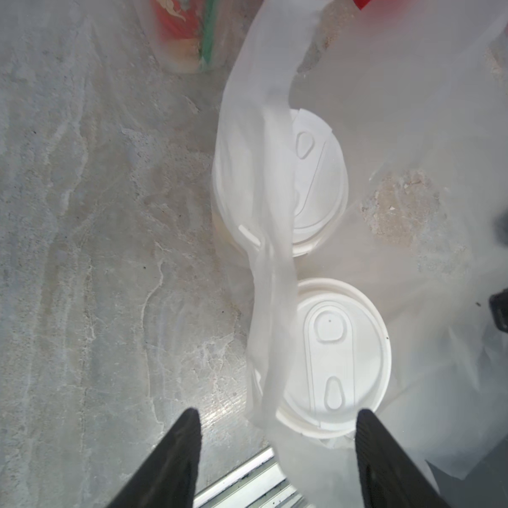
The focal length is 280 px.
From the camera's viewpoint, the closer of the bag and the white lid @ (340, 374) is the white lid.
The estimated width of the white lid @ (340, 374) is 5.5 centimeters.
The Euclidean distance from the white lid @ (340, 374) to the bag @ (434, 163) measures 40.0 centimeters.
